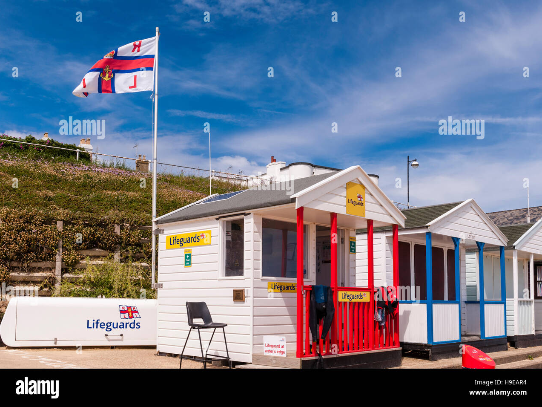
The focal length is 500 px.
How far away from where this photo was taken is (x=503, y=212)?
2996 centimetres

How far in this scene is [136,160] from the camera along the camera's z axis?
23566 mm

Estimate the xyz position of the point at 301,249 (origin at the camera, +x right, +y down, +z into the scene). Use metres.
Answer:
(0.45, 0.68, 7.36)

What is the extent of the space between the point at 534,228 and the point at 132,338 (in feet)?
37.8

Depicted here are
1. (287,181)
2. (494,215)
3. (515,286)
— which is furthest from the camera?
(494,215)

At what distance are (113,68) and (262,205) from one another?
9.26 meters

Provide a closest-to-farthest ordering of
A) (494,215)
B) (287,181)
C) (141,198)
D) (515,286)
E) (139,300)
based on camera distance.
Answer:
(287,181) → (139,300) → (515,286) → (141,198) → (494,215)

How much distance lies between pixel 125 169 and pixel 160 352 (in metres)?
14.5

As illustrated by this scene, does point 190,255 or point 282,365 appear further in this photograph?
point 190,255

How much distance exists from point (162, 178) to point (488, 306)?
15293mm

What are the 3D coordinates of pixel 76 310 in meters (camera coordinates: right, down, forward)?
(-4.17, 2.31, 10.74)

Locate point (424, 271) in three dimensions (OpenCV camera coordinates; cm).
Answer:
(374, 166, 1218)

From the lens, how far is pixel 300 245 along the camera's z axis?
735 centimetres

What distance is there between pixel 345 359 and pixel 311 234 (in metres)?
2.38

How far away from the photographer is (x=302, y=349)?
7.15m

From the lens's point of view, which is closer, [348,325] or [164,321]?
[348,325]

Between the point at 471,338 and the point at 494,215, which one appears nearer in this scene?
the point at 471,338

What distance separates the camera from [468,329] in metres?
13.3

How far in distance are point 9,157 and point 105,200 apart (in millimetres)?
5769

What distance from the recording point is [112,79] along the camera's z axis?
48.8 feet

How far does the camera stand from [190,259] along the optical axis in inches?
372

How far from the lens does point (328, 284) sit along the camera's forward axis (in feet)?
33.7

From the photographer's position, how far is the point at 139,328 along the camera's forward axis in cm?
1114
